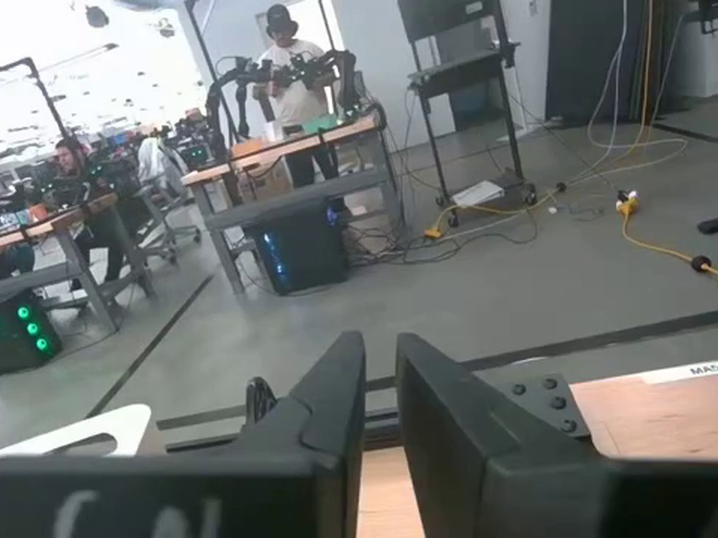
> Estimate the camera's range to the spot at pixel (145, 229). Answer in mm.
3648 mm
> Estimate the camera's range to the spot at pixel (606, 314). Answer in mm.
1765 mm
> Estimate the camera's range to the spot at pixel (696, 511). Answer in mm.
37 mm
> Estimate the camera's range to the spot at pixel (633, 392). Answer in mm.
354 mm
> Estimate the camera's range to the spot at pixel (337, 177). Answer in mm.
2769 mm
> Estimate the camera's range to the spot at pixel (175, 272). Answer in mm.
3823 mm
